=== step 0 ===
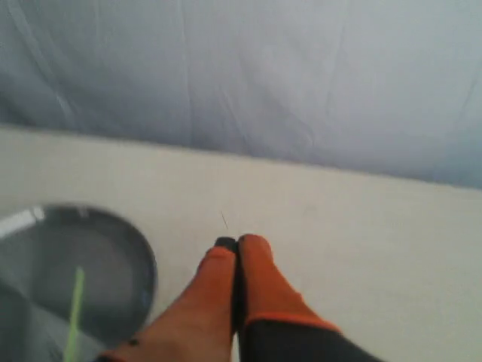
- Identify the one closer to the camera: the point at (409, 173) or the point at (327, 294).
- The point at (327, 294).
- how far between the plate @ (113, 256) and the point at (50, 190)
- ~16.6cm.
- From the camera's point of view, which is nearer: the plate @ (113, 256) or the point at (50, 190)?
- The plate @ (113, 256).
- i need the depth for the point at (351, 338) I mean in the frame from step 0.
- ~40.0cm.
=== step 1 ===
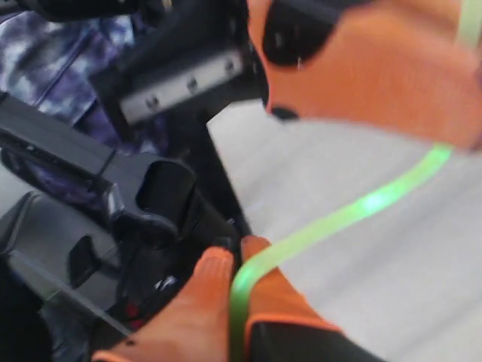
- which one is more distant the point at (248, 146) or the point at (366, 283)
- The point at (248, 146).
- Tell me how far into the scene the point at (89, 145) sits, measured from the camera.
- ~41.2cm.
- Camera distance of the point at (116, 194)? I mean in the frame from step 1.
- ~38.6cm.
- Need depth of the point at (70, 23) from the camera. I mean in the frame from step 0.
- ~59.8cm.
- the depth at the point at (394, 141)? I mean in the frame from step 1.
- ~50.9cm.
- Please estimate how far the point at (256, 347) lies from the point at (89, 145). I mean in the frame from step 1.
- ~39.2cm.
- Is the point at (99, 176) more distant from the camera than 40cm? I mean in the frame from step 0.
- Yep.
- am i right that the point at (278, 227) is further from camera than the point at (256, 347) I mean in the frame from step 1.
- Yep.
